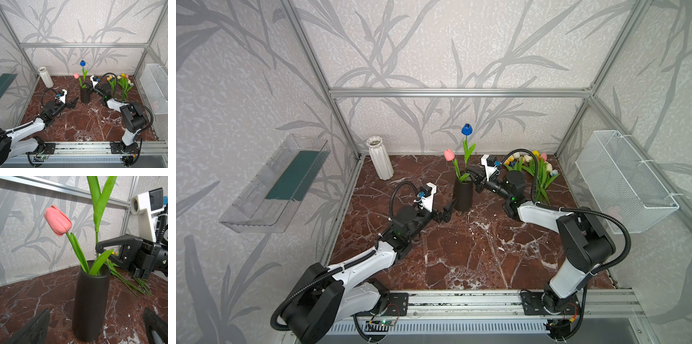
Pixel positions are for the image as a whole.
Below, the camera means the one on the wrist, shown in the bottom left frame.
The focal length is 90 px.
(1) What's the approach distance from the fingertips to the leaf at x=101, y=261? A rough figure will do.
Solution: 4 inches
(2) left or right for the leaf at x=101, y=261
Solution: right
